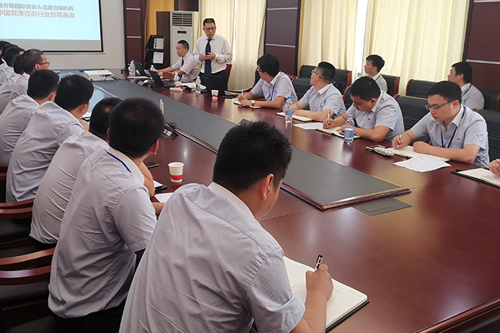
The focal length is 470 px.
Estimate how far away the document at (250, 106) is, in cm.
479.0
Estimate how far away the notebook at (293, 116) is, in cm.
432.4
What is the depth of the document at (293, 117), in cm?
432.4
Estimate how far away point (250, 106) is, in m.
4.780
